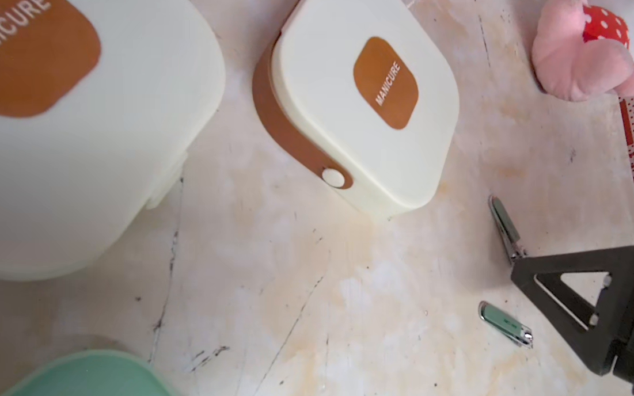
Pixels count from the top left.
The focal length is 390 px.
Prompt: Which of the point at (97,328) or the point at (223,190) is the shorter distance from the camera? Tell me briefly.
Response: It looks like the point at (97,328) is nearer.

Prompt: Estimate the distance that separates the point at (97,328) and the point at (402,9). Tell me briefly.
Response: I'd say 20.4 cm.

Prompt: How far is the point at (228,133) from me, looking through this camera? Tell me briefly.
Response: About 18.0 cm.

Prompt: Of the two, the point at (555,110) and the point at (629,320), which one is farther back? Tell me briefly.
Response: The point at (555,110) is more distant.

Prompt: Is the point at (303,17) less than 30 cm away from where the picture was taken? Write 1 for yes and 0 for no.
Response: 1

Prompt: Determine the distance from the point at (303,17) to the point at (223,190). Tell me briefly.
Response: It's about 7.9 cm.

